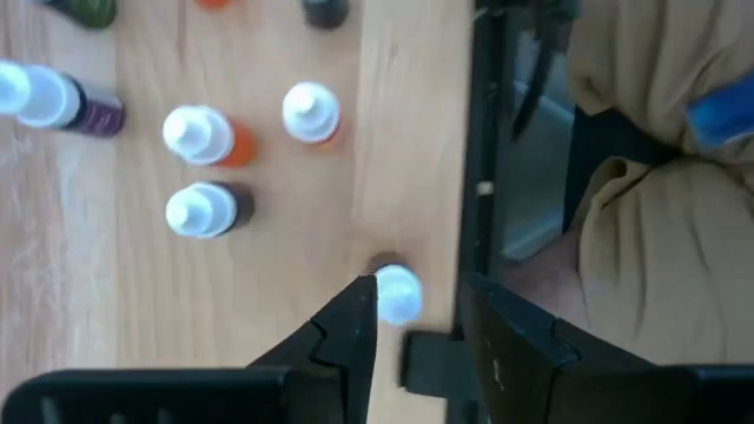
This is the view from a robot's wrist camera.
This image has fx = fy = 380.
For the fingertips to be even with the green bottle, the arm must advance 5 cm.
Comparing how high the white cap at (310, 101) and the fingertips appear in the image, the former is higher.
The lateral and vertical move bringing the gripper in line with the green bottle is 11 cm to the left and 8 cm up.
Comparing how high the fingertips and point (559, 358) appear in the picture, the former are higher.
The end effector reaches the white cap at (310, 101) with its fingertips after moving 3 cm to the left, 5 cm up and 1 cm forward.
